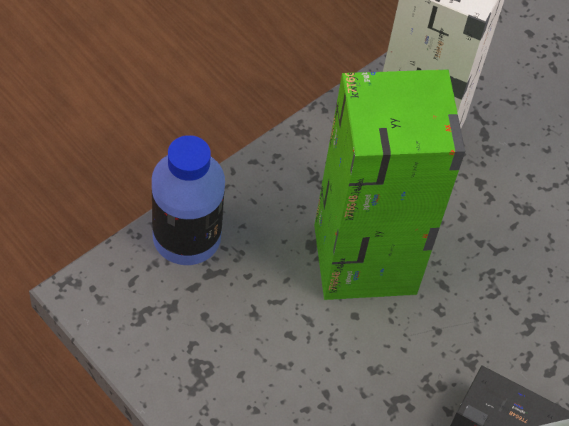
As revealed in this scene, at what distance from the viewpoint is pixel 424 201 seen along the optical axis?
3.010 feet

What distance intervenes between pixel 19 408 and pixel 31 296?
69.3 cm

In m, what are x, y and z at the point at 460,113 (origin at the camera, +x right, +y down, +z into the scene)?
(0.137, -0.078, 1.054)

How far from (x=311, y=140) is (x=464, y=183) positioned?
129mm

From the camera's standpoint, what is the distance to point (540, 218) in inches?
42.58

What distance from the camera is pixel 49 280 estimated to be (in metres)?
1.020

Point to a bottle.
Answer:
[188, 202]

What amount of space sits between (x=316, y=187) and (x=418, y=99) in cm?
21.1

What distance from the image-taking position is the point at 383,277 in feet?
3.302

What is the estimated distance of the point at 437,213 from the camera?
36.73 inches

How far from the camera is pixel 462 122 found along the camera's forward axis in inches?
43.73

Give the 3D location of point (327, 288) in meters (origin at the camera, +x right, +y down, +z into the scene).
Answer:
(0.032, 0.057, 1.012)

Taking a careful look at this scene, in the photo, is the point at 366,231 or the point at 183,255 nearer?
the point at 366,231

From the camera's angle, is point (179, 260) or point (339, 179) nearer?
point (339, 179)

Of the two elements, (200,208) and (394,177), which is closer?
(394,177)

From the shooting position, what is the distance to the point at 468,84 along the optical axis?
1.010m

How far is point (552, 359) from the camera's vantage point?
1016 mm

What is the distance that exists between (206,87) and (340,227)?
1045 mm
